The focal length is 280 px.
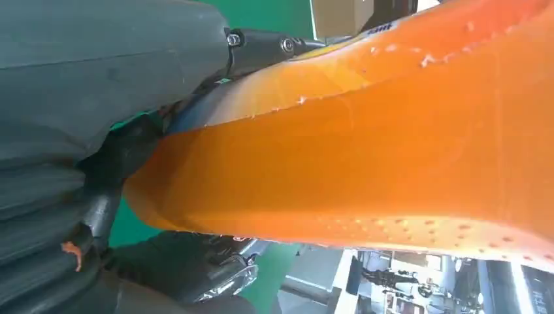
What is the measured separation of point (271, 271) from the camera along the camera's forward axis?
2.314 feet

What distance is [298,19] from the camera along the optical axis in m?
0.75

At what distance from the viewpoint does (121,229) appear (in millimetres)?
320
